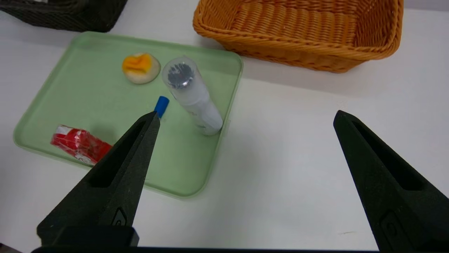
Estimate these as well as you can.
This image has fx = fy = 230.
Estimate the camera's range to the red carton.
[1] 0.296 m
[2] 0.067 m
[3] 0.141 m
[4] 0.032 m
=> 1
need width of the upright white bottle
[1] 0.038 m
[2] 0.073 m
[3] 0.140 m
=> 1
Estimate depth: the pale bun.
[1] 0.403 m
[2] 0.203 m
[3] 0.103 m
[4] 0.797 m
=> 1
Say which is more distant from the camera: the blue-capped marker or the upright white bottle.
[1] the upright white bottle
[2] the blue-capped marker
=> 2
